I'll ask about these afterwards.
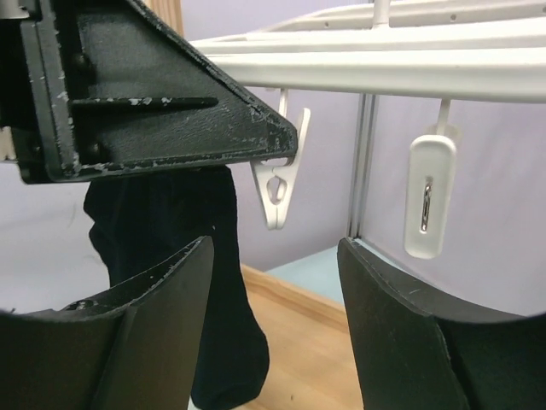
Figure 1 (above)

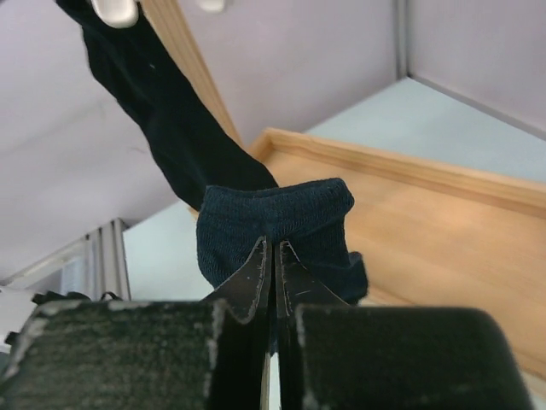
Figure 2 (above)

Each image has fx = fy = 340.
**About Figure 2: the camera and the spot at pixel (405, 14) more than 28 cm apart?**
Yes.

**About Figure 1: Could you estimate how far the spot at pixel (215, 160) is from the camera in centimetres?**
Somewhere near 13.6 cm.

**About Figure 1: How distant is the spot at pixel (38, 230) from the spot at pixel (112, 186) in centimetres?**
About 43.3 cm apart.

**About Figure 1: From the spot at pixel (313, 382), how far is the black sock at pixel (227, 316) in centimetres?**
Close to 34.2 cm.

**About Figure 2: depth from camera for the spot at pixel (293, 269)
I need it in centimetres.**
The depth is 10.3 cm.

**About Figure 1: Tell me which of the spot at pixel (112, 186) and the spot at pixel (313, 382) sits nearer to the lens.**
The spot at pixel (112, 186) is nearer the lens.

